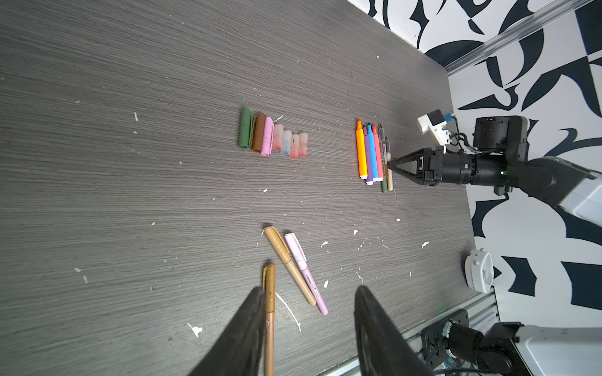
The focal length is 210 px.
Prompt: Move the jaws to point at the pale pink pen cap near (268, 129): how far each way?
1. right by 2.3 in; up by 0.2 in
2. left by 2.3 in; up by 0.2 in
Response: 2.

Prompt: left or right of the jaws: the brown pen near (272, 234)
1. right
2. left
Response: 2.

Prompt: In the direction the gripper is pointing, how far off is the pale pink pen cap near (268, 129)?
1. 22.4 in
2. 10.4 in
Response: 2.

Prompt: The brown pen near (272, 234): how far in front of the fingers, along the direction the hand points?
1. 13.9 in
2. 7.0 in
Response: 2.

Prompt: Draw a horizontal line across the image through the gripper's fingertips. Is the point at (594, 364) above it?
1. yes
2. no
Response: 2.

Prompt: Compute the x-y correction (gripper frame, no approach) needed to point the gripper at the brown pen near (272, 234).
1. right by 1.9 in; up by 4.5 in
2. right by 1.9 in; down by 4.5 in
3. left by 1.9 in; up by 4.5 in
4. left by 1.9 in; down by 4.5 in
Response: 4.

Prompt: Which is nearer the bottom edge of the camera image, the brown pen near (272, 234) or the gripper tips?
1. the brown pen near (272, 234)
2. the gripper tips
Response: 2.

